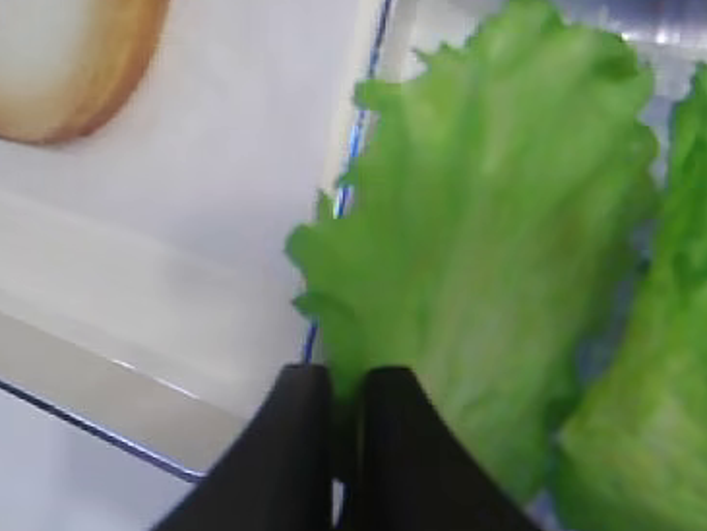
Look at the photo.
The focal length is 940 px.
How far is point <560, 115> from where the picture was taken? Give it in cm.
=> 14.9
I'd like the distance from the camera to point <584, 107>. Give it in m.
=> 0.150
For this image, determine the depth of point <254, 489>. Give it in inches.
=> 3.4
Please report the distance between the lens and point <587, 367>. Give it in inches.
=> 6.4
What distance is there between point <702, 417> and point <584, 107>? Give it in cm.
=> 5.1
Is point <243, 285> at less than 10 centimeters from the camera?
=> No
